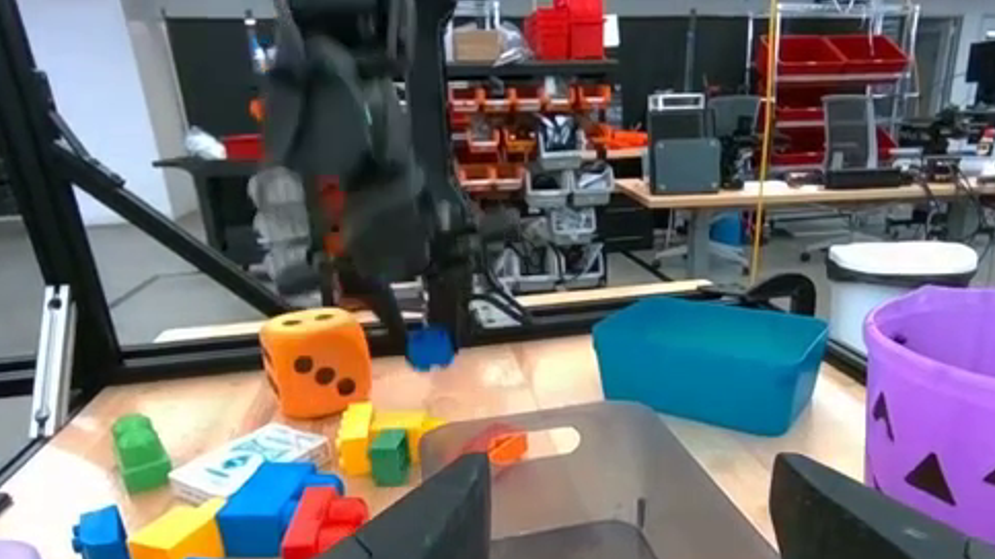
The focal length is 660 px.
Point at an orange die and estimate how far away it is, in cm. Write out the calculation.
Position in the image: (311, 340)
Endpoints: (308, 312), (325, 413)
Apparent size = √((325 - 308)² + (413 - 312)²) = 102 px
True size ≈ 9.0 cm
Distance from the camera = focal length · true size / apparent size = 660 · 9.0 / 102 = 58.2 cm
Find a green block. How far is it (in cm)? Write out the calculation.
Position in the image: (389, 449)
Endpoints: (389, 430), (389, 486)
Apparent size = 486 - 430 = 56 px
True size ≈ 4.0 cm
Distance from the camera = focal length · true size / apparent size = 660 · 4.0 / 56 = 47.1 cm
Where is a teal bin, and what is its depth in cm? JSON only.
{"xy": [718, 362], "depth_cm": 52.7}
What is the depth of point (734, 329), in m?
0.629
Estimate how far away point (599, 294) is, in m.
0.924
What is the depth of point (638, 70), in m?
4.607
